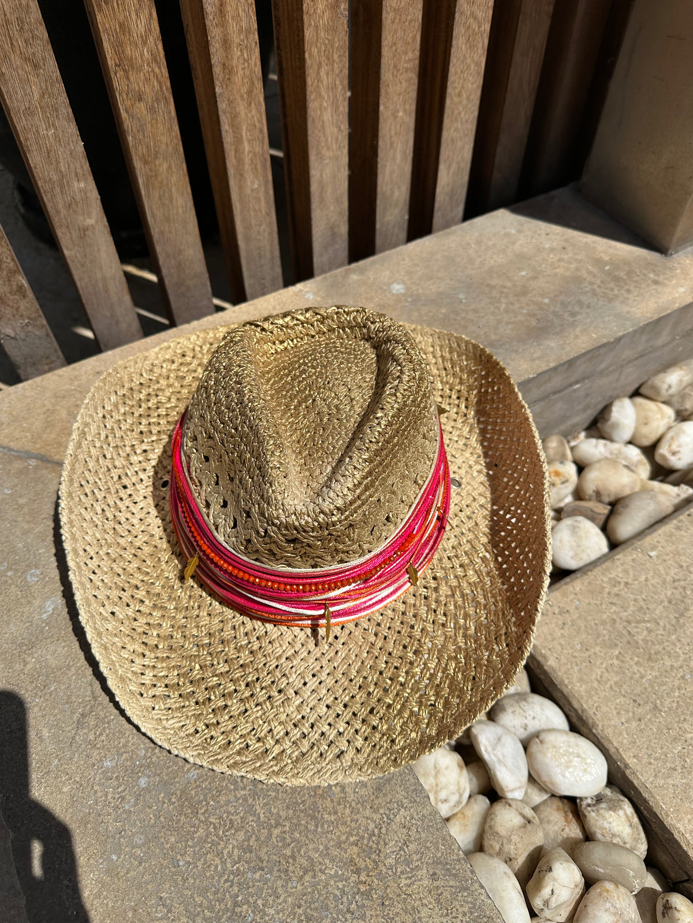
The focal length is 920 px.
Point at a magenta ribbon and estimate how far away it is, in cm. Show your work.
Pixel: (310, 582)
Opposite edges: (189, 558), (432, 555)
Size in pixels = √((432 − 189)² + (558 − 555)²) = 243 px
Actual size ≈ 15.9 cm
Depth = focal length × actual size / size in pixels = 920 × 15.9 / 243 = 60.2 cm
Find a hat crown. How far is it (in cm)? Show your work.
Pixel: (312, 436)
Opposite edges: (241, 554), (382, 316)
Size in pixels = √((382 − 241)² + (554 − 316)²) = 277 px
Actual size ≈ 17.4 cm
Depth = focal length × actual size / size in pixels = 920 × 17.4 / 277 = 57.8 cm
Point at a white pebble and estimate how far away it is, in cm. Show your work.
Pixel: (514, 837)
Opposite edges: (501, 798), (528, 881)
Size in pixels = √((528 − 501)² + (881 − 798)²) = 87 px
Actual size ≈ 6.8 cm
Depth = focal length × actual size / size in pixels = 920 × 6.8 / 87 = 71.9 cm
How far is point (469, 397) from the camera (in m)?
0.735
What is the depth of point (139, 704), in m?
0.609
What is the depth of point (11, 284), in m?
0.833
